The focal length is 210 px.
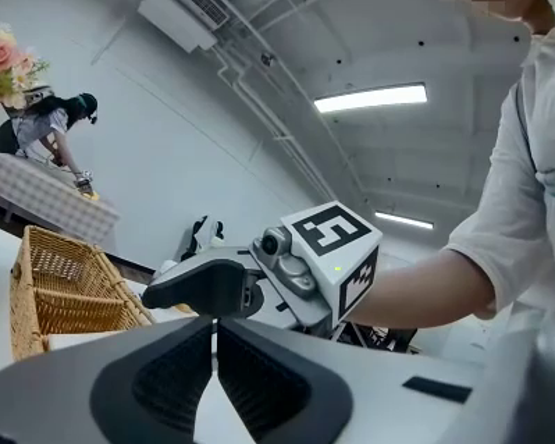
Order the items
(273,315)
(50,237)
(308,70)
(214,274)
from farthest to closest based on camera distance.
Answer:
(308,70)
(50,237)
(214,274)
(273,315)

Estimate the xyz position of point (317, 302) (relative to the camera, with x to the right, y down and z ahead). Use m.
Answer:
(0.033, 0.062, 0.163)

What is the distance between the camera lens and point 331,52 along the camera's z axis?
90.25 inches

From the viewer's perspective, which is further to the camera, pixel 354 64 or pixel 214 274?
pixel 354 64

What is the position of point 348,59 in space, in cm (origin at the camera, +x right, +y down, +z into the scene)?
(100.9, -201.8, 232.3)

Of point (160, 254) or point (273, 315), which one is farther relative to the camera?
point (160, 254)

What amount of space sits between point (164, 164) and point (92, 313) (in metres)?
2.543

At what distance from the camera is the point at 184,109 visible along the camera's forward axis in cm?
229.8

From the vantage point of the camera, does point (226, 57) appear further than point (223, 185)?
No

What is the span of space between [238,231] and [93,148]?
2.417 m

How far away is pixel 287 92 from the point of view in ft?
9.331

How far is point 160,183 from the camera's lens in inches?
89.92

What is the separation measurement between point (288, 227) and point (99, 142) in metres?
2.521

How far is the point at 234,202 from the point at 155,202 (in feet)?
4.129

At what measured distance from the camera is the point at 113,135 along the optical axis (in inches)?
68.32

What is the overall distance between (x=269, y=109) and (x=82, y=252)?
9.288 ft

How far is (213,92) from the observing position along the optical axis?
2544 mm

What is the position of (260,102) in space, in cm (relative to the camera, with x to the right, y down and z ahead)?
(-15.4, -154.0, 250.6)

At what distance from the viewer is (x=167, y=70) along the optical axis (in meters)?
1.997

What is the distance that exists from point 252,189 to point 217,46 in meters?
2.140

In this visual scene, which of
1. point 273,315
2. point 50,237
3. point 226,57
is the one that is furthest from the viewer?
point 226,57

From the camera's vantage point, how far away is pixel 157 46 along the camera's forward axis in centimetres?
181.4

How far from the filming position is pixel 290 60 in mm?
2612
